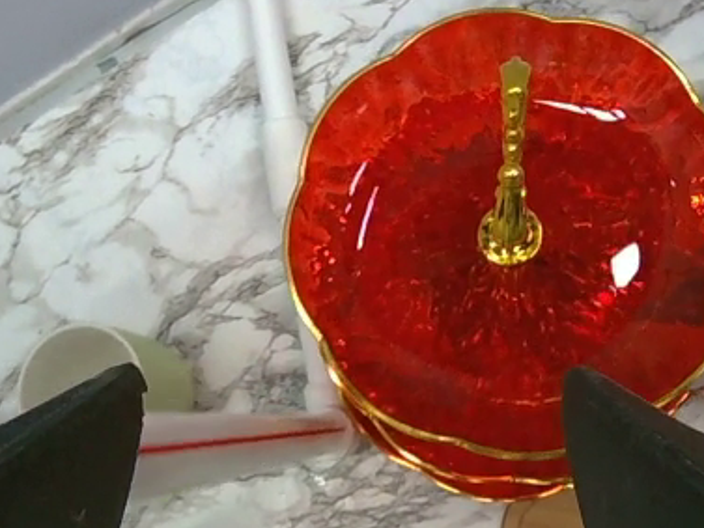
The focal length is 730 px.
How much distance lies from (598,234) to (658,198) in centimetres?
2.4

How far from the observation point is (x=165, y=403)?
45.5 centimetres

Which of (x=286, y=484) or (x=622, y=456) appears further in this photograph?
(x=286, y=484)

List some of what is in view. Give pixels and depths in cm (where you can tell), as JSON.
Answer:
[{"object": "white poles", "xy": [269, 40], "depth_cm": 54.1}, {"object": "gold finial", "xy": [510, 180]}]

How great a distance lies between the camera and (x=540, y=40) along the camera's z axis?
0.874 ft

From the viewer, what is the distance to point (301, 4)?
0.569 metres

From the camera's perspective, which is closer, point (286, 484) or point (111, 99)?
point (286, 484)

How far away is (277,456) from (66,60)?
43.1 cm

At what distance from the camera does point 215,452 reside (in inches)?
9.32

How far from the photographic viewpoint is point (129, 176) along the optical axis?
569mm

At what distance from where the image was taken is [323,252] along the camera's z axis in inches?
10.74

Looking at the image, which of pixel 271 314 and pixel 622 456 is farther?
pixel 271 314

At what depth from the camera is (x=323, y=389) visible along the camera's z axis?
487 millimetres

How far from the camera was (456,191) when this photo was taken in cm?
27.5

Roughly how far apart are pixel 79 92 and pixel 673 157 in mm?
483

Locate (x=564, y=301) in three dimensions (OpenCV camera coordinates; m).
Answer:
(0.078, 0.014, 0.265)

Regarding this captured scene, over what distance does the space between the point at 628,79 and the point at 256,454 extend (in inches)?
7.70

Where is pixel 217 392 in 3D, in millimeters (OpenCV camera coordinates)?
(-95, 91, 519)
